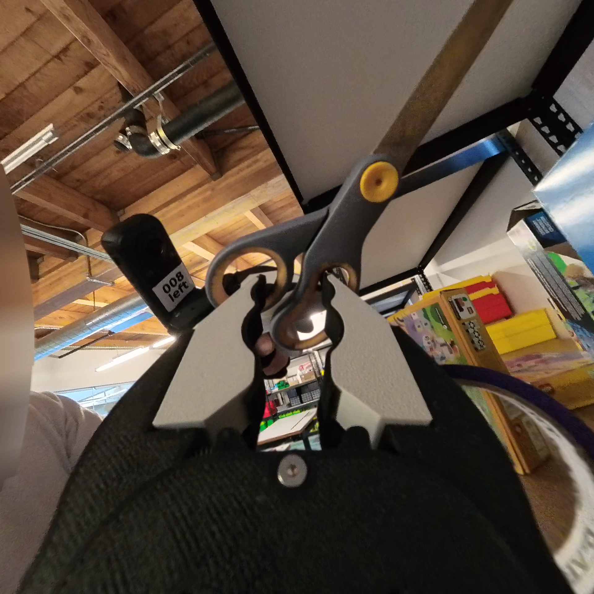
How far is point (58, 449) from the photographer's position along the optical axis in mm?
320

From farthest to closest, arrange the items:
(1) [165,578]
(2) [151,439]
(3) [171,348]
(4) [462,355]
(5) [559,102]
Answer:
(5) [559,102], (4) [462,355], (3) [171,348], (2) [151,439], (1) [165,578]

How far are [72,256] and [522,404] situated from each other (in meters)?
3.59

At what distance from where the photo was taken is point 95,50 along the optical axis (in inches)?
51.01

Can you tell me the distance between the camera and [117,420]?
0.207ft

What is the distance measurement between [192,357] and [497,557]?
0.266 feet

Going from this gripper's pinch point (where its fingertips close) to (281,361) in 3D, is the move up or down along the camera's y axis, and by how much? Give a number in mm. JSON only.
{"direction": "down", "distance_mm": 74}

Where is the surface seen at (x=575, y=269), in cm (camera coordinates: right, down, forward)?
(20.7, -2.0, 18.5)

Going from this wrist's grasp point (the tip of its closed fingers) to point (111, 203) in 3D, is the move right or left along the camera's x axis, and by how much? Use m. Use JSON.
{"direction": "left", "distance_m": 1.854}

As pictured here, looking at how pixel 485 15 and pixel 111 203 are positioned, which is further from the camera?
pixel 111 203

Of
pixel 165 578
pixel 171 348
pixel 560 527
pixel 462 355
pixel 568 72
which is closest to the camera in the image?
pixel 165 578

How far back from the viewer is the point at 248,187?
85.54 inches

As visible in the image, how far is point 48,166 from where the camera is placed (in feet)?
5.13

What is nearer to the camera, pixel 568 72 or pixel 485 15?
pixel 485 15

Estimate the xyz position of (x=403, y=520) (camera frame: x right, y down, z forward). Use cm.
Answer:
(1.9, 3.9, 4.3)

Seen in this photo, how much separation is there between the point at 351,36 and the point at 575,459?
1.759 feet

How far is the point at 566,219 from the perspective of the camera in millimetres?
148

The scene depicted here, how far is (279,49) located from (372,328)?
1.501 ft

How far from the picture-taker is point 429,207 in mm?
979

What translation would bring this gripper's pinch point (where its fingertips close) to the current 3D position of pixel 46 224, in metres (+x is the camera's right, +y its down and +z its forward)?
(-2.508, -0.711, 2.344)

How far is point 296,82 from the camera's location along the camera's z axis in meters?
0.41

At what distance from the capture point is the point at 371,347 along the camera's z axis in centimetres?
8.5

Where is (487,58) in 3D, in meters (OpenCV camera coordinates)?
(0.366, -0.460, 0.480)

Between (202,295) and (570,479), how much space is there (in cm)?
36.3

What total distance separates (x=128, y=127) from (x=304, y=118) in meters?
1.62

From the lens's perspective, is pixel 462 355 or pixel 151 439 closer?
pixel 151 439

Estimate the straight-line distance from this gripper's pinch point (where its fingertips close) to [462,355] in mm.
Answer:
242
